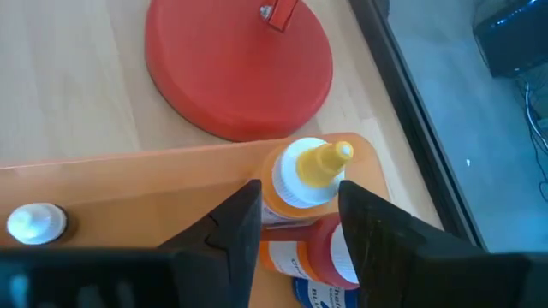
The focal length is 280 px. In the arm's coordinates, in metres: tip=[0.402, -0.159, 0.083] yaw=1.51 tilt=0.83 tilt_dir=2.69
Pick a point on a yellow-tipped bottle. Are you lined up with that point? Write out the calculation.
Yellow-tipped bottle: at (301, 181)
Going straight down, the gripper lands at: (301, 200)
Gap right in the picture ≈ -0.002 m
Gap up in the picture ≈ 0.006 m
Picture right, in the arm's axes = (cos(yaw), sin(yaw)) = (cos(1.51), sin(1.51)) = (0.061, 0.998)
Picture up, in the arm's axes = (-sin(yaw), cos(yaw)) = (-0.998, 0.061)
Move = gap right · picture right + gap up · picture up = -0.002 · (0.061, 0.998) + 0.006 · (-0.998, 0.061) = (-0.006, -0.002) m
New position = tip + move = (0.402, -0.159) + (-0.006, -0.002) = (0.396, -0.161) m
Distance to move = √((-0.006)² + (-0.002)²) = 0.006 m
Lined up (within 0.02 m)? 0.006 < 0.02, so yes
